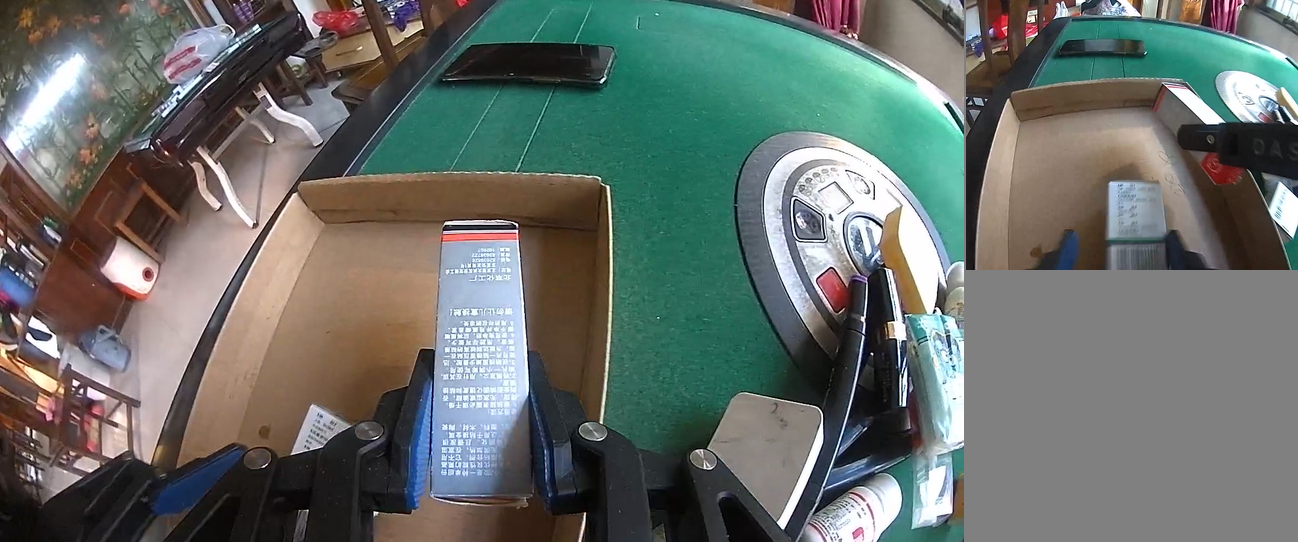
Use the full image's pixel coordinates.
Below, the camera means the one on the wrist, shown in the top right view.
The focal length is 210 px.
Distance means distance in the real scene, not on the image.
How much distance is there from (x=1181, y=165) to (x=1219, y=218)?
6.0cm

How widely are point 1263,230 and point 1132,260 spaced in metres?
0.102

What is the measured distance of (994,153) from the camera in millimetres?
146

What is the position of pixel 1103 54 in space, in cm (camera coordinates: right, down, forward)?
(-4.9, -14.4, 35.0)

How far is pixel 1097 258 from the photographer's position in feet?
0.409

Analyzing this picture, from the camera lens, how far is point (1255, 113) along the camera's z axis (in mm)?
281

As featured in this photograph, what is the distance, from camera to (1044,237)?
0.428 feet

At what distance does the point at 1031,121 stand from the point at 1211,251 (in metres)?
0.217

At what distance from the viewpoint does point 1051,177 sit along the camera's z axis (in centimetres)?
16.7

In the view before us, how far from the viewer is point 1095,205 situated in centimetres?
15.3

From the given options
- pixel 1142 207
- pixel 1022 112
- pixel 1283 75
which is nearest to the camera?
pixel 1142 207

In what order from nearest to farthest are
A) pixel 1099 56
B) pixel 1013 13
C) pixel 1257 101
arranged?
pixel 1257 101 → pixel 1099 56 → pixel 1013 13

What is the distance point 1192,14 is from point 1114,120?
3.896 ft

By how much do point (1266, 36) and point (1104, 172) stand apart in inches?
78.31

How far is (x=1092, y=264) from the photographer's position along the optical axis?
0.121m

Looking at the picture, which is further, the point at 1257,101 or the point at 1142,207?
the point at 1257,101

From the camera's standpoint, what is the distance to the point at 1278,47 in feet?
4.364

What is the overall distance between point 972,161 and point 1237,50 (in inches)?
24.57

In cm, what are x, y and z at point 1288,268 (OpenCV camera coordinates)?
(11.1, 8.3, 9.2)

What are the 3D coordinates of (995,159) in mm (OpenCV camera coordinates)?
(-111, 16, 145)

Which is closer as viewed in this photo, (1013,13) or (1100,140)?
(1100,140)

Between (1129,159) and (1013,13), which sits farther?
(1013,13)

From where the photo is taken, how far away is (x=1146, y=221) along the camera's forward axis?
4.60 inches
